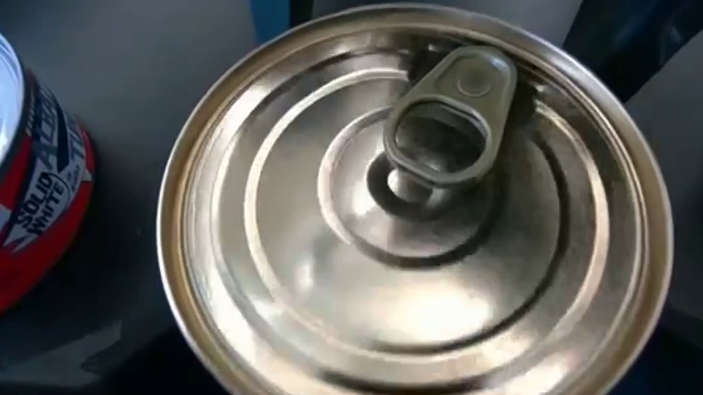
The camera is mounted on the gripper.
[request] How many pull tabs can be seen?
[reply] One
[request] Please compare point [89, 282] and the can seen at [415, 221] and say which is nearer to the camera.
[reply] The can seen at [415, 221].
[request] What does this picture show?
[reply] A close view from above of a shiny metal can lid with a pull tab, with part of a red and dark blue can labelled "solid white" at the left edge.
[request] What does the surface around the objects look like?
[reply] A dark grey surface
